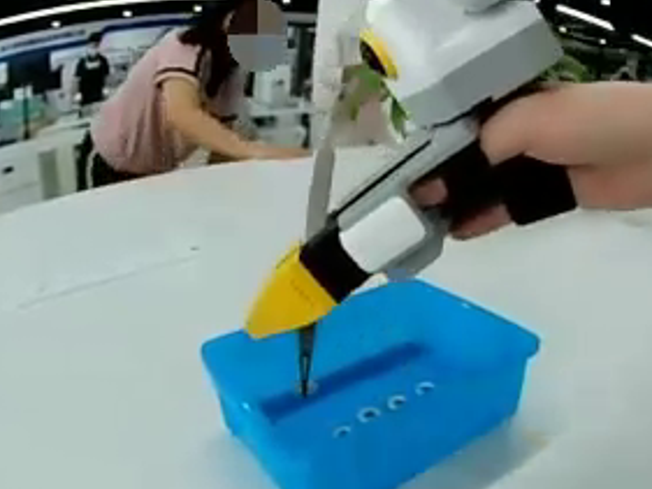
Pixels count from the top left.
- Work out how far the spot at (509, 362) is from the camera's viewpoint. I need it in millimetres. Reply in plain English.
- Relative to the camera, the spot at (509, 362) sits at a depth of 251 mm.
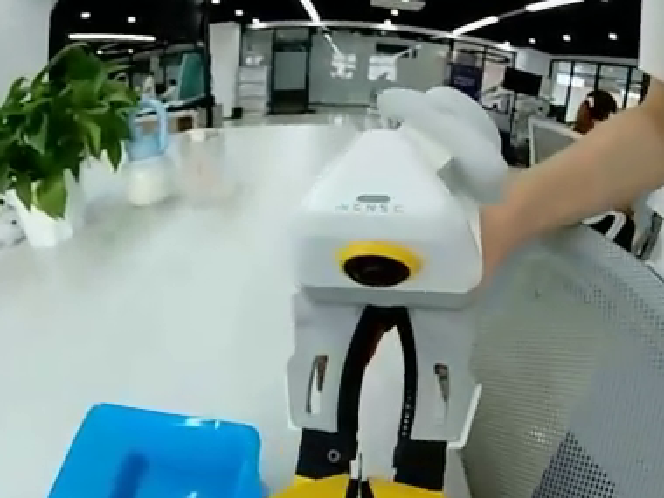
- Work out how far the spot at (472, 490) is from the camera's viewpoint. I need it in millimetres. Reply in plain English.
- Relative to the camera, the spot at (472, 490) sits at a depth of 213 mm.
